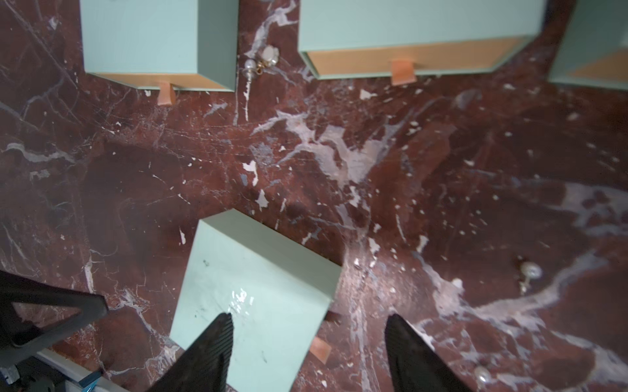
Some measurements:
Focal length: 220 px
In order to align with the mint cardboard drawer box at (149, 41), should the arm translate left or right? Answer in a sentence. With respect to the fingers, the mint cardboard drawer box at (149, 41) is located on the left.
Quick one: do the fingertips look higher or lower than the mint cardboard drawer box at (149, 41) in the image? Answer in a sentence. The fingertips are lower in the image.
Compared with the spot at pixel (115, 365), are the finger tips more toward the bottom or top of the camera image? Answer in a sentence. The finger tips are nearer the top of the camera image than the spot at pixel (115, 365).
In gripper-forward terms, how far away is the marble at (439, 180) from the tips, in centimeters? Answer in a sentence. To be level with the marble at (439, 180), the gripper must still advance 6 centimeters.
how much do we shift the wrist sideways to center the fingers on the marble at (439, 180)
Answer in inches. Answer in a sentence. Seen from the wrist camera, the marble at (439, 180) is offset from the fingertips by 3 inches right.
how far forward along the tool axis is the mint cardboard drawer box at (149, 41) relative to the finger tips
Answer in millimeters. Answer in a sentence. Projected onto the approach axis, the distance from the fingertips to the mint cardboard drawer box at (149, 41) comes to 90 millimeters.
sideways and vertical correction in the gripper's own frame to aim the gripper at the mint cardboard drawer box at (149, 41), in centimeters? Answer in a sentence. The sideways and vertical offset from the gripper's axis to the mint cardboard drawer box at (149, 41) is 9 centimeters left and 11 centimeters up.
